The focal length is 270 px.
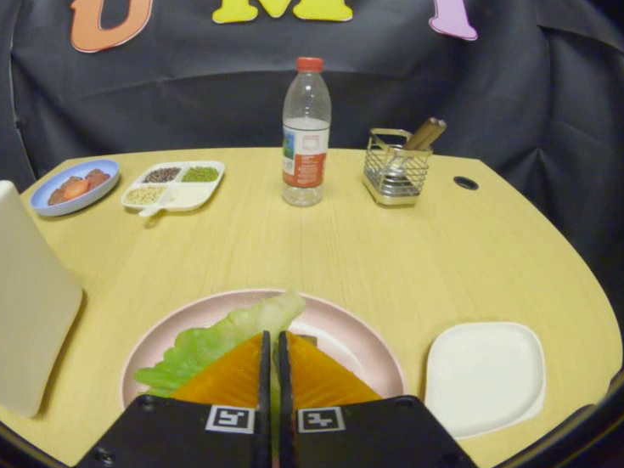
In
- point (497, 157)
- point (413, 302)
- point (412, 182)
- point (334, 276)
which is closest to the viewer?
point (413, 302)

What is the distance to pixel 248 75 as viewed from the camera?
0.566 m

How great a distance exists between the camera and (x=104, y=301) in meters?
0.231

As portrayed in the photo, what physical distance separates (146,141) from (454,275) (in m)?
0.803

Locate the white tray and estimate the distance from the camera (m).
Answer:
(482, 375), 0.184 m

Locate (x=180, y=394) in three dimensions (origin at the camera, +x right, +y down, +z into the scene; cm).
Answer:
(-4.6, 7.1, 7.6)

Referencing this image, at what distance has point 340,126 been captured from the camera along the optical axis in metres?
0.693

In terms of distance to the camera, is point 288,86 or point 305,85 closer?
point 305,85

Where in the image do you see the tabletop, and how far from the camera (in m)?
(330, 244), 0.349 m

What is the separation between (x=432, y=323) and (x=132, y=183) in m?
0.556

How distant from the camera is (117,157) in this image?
1.770ft

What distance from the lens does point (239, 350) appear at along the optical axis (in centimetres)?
12.1

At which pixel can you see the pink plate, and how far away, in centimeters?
(355,334), 21.4 centimeters

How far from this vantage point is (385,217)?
0.405m

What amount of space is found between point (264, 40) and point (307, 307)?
69.4cm

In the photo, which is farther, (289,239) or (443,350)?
(289,239)

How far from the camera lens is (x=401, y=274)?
0.307m

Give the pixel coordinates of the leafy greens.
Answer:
[219,341]

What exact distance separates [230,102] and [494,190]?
0.687 m

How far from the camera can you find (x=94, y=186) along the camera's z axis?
383mm

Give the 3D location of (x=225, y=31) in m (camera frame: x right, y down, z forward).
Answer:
(-0.203, -0.581, 0.474)
